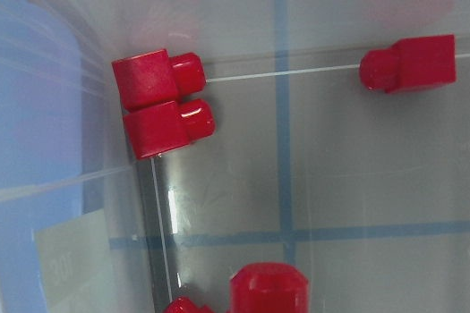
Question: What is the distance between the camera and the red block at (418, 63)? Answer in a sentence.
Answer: The red block at (418, 63) has a depth from the camera of 27.4 cm.

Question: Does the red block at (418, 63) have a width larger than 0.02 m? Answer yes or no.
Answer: yes

